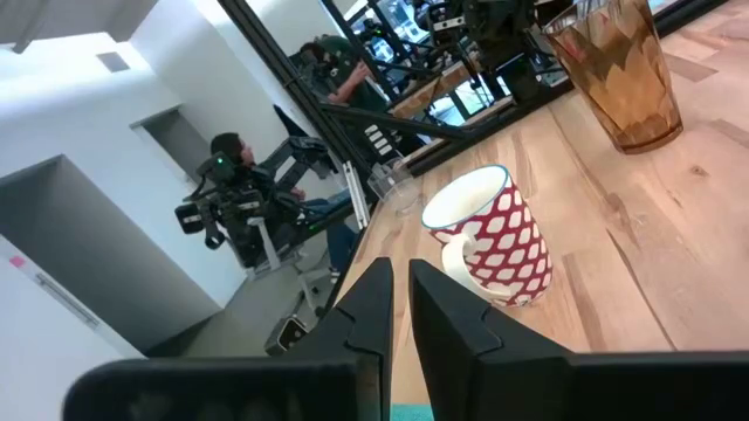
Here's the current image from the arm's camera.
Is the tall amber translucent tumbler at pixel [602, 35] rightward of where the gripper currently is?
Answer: yes
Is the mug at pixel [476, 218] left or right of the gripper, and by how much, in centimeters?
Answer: right: 6.8 centimeters
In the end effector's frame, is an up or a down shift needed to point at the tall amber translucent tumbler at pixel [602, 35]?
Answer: up
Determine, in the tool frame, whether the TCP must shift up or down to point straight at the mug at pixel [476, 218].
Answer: down
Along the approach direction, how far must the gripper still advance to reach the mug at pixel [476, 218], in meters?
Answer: 0.172 meters
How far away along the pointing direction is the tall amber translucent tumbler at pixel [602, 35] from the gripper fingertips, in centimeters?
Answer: 27.6 centimeters
